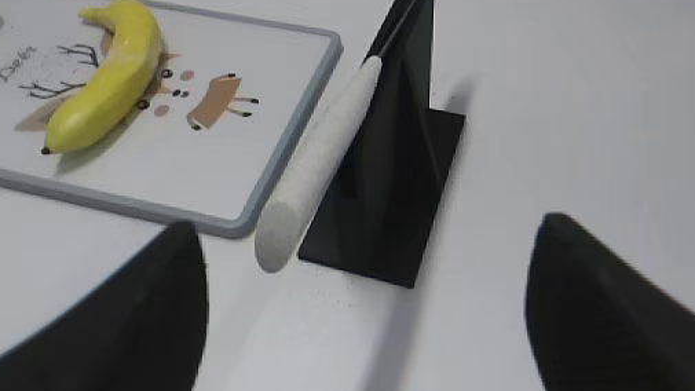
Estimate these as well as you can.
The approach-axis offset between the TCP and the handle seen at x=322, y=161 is 167 mm.
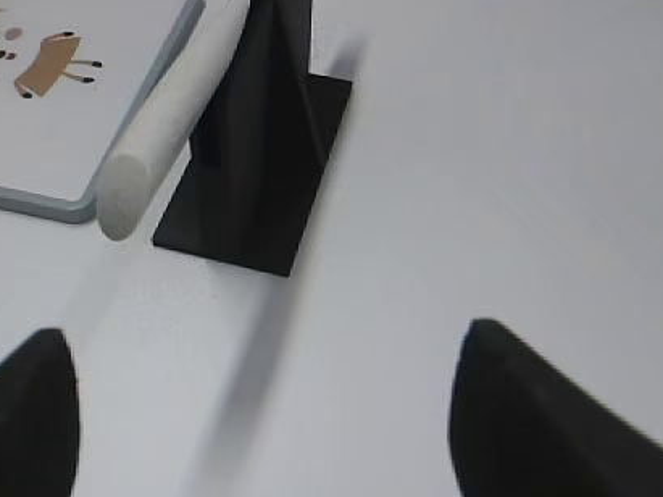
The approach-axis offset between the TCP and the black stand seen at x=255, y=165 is 291 mm.
